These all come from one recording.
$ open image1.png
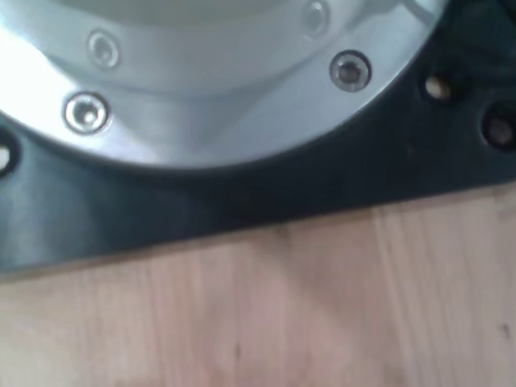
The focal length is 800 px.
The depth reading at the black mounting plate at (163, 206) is 0.161 meters.
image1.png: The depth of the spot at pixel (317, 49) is 0.127 meters.
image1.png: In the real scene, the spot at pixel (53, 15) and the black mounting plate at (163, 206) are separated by 0.059 meters, point to point.
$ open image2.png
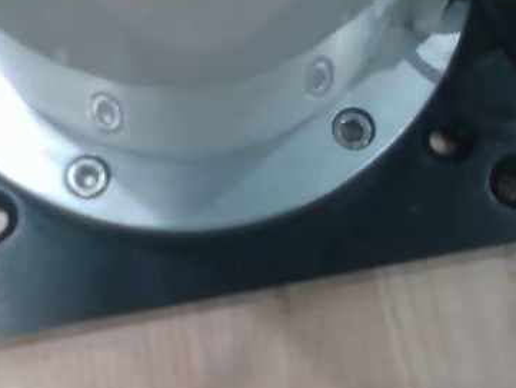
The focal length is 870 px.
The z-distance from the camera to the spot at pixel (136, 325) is 0.184 meters.
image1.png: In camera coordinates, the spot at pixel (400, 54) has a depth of 0.163 meters.
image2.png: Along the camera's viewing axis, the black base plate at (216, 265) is 0.166 meters out.
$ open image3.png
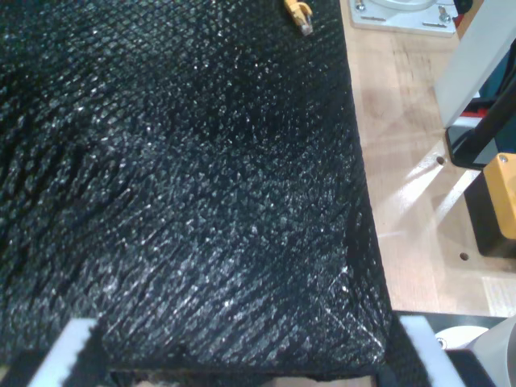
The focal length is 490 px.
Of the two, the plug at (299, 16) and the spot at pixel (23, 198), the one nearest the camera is the spot at pixel (23, 198).
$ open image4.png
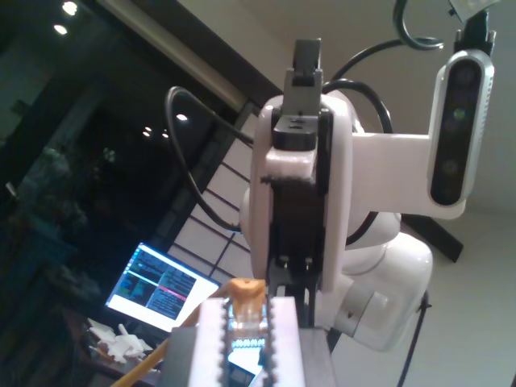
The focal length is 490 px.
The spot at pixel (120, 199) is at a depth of 3.254 meters.
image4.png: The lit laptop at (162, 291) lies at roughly 2.627 meters from the camera.
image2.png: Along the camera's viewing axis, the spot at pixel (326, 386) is 0.183 meters out.
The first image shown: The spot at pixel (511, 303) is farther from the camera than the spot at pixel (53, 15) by 0.070 meters.
